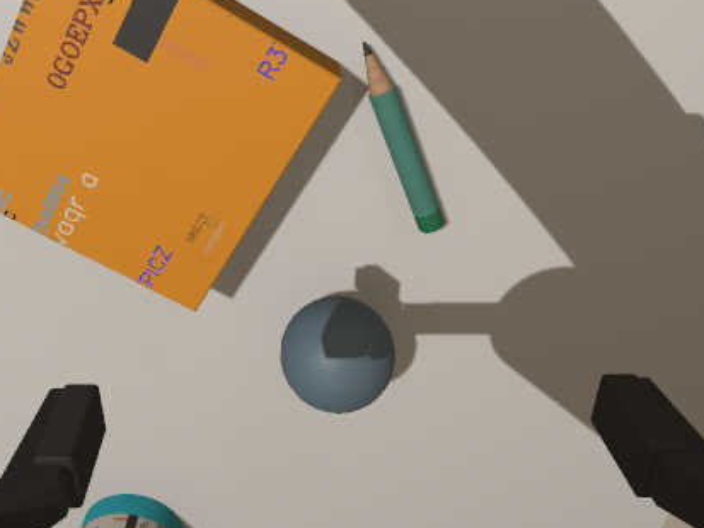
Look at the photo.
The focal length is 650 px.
Question: Distance from the marker at 403,147 to the ball at 338,355? Reply in plain English.
Answer: Going straight from the ball at 338,355 to the marker at 403,147 covers 0.098 m.

Question: How far is the marker at 403,147 from where the picture was taken? Reply in plain English.
Answer: In this image, the depth of the marker at 403,147 is roughly 0.294 m.

Question: Say the depth of the box at 140,111. Reply in plain English.
Answer: The estimated depth of the box at 140,111 from the camera is 0.258 m.

Question: So how far away from us is pixel 178,464 in this picture? Reply in plain English.
Answer: From the viewpoint of this photo, pixel 178,464 is 0.400 m away.

Question: As seen in the photo, which lies farther from the camera: pixel 503,404 or the ball at 338,355? Reply in plain English.
Answer: Of pixel 503,404 and the ball at 338,355, the one sitting further away is pixel 503,404.

Question: Does pixel 425,235 sit beyond the 0.15 m mark from the camera? (Y/N)
Answer: Y

